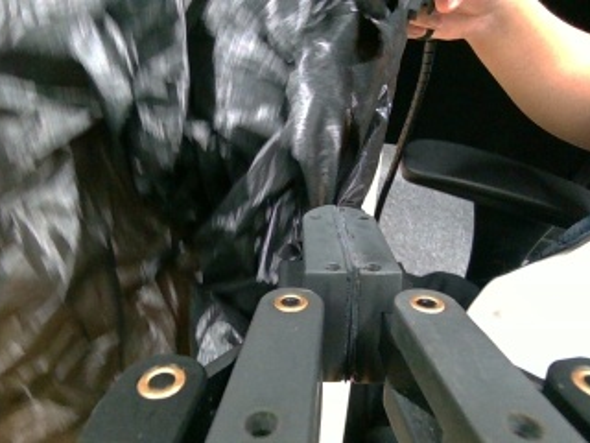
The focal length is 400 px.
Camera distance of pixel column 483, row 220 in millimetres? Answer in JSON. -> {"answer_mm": 517}
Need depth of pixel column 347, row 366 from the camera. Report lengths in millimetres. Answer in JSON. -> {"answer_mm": 90}
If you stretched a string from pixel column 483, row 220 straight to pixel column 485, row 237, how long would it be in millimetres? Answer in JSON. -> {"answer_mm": 26}
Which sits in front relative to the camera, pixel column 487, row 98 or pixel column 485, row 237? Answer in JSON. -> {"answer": "pixel column 485, row 237"}
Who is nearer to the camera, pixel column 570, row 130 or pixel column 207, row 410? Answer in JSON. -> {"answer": "pixel column 207, row 410"}
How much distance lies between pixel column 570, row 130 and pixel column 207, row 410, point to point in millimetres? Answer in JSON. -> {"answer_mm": 501}
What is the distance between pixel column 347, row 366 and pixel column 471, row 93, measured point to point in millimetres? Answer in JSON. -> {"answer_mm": 1390}
